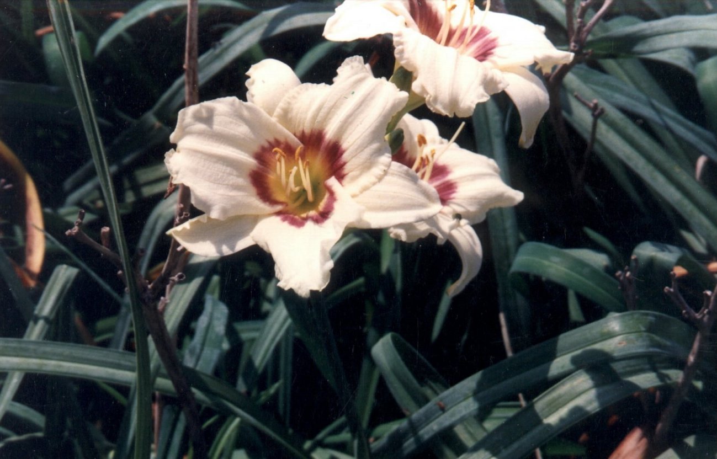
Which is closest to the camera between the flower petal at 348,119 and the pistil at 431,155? The flower petal
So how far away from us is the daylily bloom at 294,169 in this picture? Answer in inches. 15.1 in
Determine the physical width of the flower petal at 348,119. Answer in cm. 5.0 cm
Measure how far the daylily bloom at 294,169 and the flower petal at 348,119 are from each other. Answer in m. 0.035 m
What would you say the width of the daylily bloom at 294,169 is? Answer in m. 0.111 m
